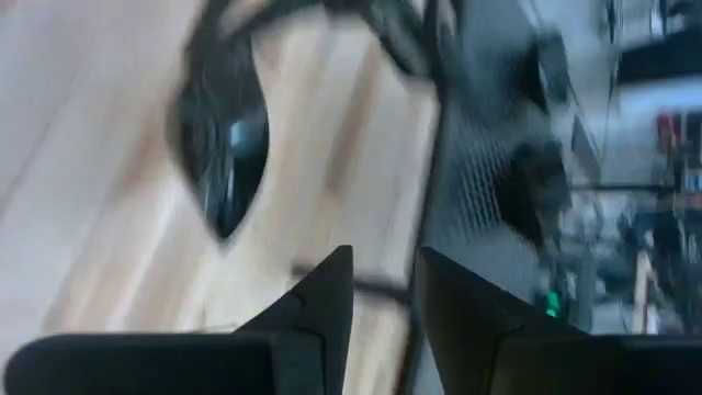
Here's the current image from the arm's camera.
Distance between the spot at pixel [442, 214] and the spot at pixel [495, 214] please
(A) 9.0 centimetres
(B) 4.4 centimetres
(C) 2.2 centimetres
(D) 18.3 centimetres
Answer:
A
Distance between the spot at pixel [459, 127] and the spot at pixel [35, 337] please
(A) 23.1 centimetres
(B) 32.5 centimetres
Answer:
B
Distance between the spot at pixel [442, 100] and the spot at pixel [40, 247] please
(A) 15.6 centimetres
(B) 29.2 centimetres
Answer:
B
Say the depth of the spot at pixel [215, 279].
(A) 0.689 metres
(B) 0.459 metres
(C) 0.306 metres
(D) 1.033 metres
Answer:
C
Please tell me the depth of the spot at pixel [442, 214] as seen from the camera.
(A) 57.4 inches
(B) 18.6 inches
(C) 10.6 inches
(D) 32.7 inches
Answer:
C
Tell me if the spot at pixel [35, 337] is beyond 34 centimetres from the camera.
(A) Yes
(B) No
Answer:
B
